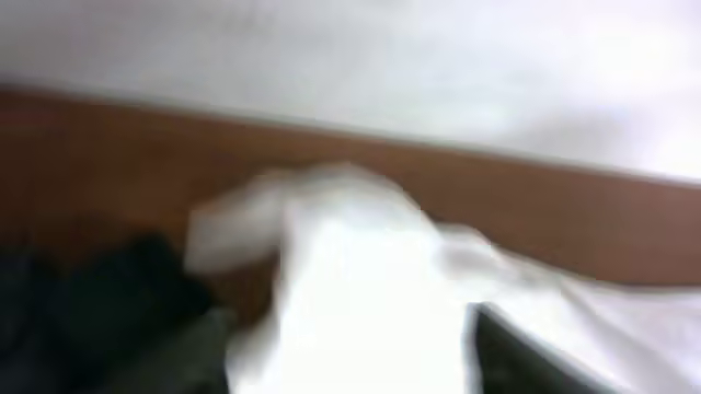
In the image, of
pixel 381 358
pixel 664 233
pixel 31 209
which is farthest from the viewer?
pixel 664 233

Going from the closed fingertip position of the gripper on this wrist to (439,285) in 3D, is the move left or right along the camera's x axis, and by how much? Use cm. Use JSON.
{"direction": "right", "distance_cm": 8.8}

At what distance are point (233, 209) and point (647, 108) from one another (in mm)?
444

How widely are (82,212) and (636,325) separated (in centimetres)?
57.0

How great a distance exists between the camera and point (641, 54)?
1.030 ft

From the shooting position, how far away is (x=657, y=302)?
376 mm

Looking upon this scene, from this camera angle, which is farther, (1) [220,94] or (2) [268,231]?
(1) [220,94]

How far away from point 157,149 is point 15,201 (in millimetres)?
135

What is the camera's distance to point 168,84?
1.280ft

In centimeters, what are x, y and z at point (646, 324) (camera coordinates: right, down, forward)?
(30.4, 13.1, 36.3)

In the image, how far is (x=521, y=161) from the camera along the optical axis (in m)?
0.443

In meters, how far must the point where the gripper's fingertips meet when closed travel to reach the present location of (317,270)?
0.248

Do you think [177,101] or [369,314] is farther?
[177,101]

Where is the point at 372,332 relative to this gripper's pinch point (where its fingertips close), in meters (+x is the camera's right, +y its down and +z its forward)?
(0.020, 0.087, 0.223)

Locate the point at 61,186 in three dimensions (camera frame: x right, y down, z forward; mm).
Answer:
(-294, -11, 356)

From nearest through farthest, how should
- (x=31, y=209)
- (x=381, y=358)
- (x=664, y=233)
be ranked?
(x=381, y=358) → (x=31, y=209) → (x=664, y=233)

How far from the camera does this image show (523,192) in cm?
42.2

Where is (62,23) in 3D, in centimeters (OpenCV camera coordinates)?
(-27.3, -16.5, 33.3)

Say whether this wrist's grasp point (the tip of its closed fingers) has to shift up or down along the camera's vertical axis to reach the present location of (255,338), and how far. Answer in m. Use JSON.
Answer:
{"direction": "down", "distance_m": 0.087}

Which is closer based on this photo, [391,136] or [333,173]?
[333,173]

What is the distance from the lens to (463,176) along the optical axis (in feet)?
1.383

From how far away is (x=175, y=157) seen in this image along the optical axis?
38.8cm

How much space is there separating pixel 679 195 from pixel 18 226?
744 millimetres

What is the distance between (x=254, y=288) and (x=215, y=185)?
121 mm

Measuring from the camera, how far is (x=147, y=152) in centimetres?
38.6

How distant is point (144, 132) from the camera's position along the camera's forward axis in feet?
1.302

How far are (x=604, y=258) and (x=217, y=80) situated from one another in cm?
46.8
